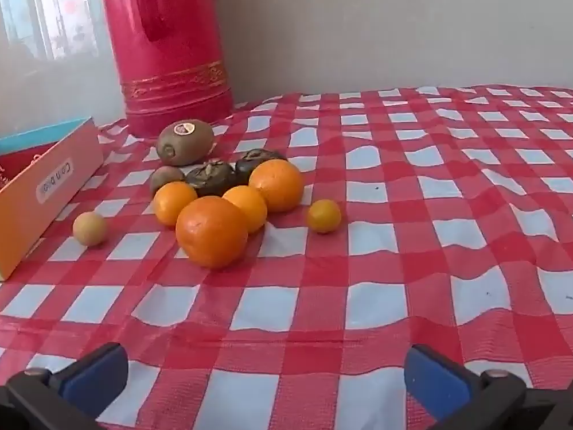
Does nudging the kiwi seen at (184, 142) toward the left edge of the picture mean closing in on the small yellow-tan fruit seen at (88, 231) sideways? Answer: yes
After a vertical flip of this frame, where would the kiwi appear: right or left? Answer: left
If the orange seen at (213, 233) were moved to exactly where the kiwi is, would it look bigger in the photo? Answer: no
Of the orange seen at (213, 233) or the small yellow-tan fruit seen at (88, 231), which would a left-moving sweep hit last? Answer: the small yellow-tan fruit
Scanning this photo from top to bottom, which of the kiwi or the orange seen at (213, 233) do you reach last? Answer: the orange
